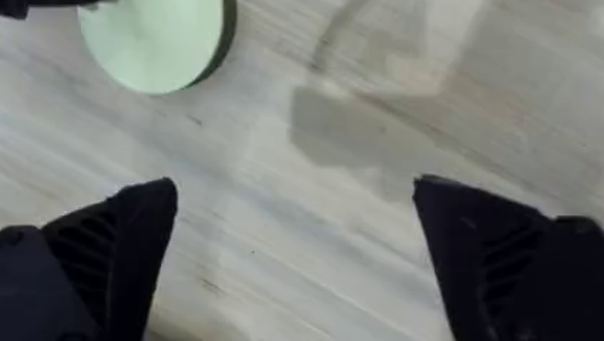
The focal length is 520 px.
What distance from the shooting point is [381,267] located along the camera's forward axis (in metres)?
0.389

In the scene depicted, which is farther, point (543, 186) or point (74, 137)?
point (74, 137)

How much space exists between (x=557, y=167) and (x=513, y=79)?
6.4cm

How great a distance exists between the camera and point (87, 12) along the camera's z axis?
360mm

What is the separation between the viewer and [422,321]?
0.397 m

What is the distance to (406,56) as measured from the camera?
331mm

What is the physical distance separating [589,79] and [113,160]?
1.111 feet

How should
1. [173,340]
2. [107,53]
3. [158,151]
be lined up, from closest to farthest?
1. [107,53]
2. [158,151]
3. [173,340]

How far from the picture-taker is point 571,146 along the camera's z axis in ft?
1.074

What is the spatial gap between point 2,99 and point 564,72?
412 millimetres

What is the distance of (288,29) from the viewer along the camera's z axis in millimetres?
342

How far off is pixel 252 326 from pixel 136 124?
0.622ft

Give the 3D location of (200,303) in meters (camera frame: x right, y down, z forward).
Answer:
(-0.086, 0.112, 0.441)

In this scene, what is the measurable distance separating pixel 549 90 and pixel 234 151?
0.700 ft

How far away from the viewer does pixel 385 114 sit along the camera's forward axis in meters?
0.348

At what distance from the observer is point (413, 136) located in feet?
1.142

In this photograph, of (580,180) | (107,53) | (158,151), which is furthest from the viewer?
(158,151)

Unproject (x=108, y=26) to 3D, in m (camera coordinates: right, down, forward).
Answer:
(-0.136, -0.101, 0.361)

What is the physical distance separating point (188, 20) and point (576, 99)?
0.823 feet

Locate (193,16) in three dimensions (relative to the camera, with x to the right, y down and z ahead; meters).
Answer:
(-0.073, -0.103, 0.345)

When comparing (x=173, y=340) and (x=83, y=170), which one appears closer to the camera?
(x=83, y=170)

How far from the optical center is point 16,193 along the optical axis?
446 millimetres
